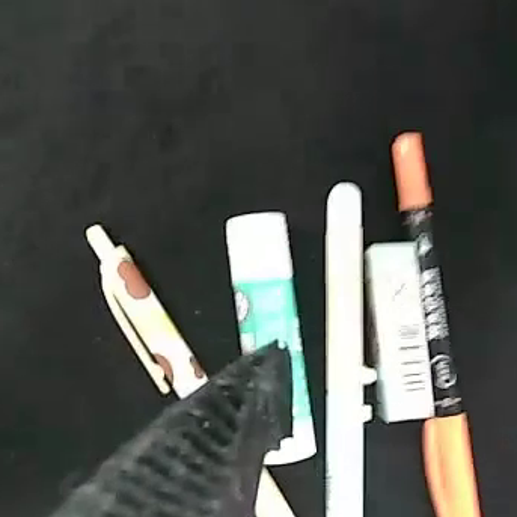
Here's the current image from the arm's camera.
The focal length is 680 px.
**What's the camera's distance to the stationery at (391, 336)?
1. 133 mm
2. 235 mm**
2

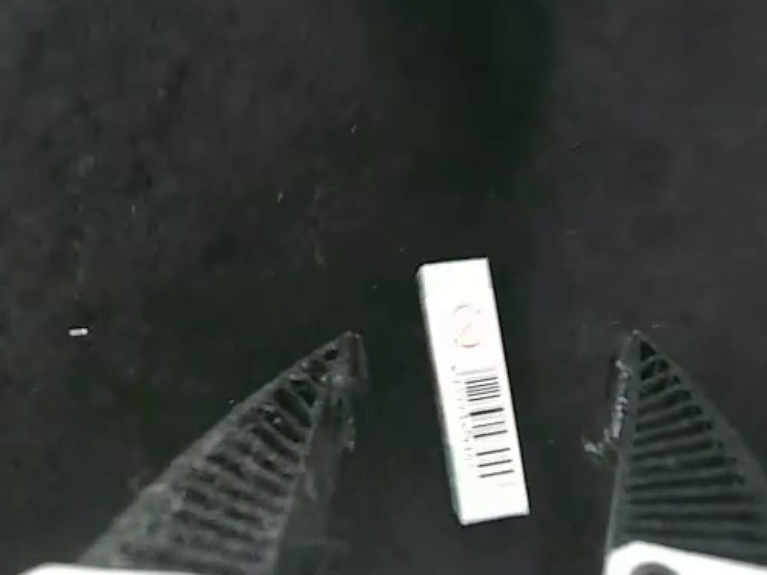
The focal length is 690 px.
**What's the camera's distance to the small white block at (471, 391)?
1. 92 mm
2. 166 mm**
2

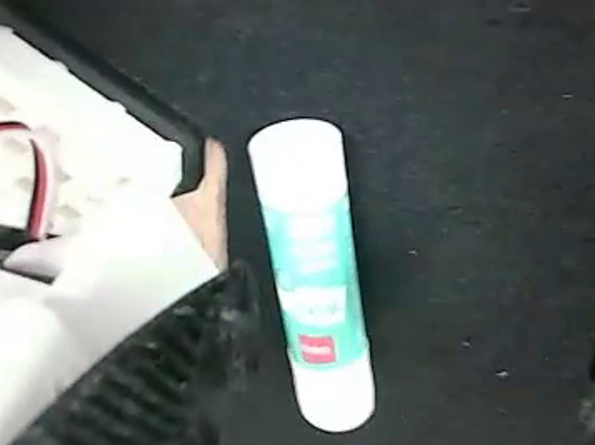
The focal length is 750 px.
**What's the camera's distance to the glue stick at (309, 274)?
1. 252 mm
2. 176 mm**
2

